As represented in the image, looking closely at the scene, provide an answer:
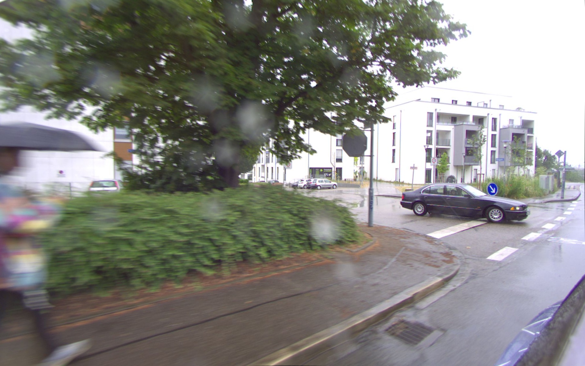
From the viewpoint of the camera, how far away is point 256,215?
4.76 m

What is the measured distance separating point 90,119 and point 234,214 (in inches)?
272

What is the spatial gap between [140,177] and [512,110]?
224 feet

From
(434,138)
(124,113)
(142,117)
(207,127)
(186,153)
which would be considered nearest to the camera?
(186,153)

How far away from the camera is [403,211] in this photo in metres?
14.5

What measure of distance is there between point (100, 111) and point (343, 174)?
51632 millimetres

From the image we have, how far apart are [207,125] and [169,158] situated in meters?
1.12

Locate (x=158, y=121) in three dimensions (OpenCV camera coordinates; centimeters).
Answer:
(-398, -171, 927)

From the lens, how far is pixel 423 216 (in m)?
12.7

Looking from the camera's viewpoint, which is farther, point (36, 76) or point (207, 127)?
point (207, 127)

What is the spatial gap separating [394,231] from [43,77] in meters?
8.33

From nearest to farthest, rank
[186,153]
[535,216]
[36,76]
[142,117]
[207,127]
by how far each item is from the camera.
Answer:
1. [36,76]
2. [186,153]
3. [207,127]
4. [142,117]
5. [535,216]

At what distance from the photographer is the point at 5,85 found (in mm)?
5211

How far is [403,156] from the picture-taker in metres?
52.3

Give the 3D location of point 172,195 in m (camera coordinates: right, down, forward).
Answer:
(-3.02, 0.39, 7.85)

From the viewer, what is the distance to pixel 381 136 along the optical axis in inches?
2292

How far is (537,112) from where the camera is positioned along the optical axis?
2327 inches

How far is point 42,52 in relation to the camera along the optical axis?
190 cm

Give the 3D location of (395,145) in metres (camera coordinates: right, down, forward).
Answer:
(19.15, -5.94, 54.34)

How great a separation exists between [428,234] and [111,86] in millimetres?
8192

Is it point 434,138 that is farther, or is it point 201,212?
point 434,138

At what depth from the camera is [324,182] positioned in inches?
1625
